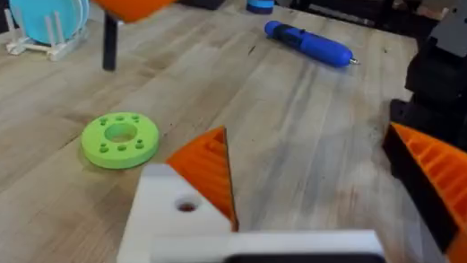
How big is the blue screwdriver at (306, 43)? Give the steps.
Actual span ~ 21.4 cm
Edges: (264, 28), (357, 62)
Span in the image = sqrt((357 - 264)**2 + (62 - 28)**2) = 99 px
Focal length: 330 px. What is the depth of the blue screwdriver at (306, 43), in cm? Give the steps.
Distance from the camera = focal length * actual span / span in the image = 330 * 21.4 / 99 = 71.3 cm
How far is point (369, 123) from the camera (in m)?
0.512
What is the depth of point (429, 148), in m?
0.143
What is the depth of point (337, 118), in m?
0.516
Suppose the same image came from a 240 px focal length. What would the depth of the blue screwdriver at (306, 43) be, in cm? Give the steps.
Distance from the camera = focal length * actual span / span in the image = 240 * 21.4 / 99 = 51.9 cm
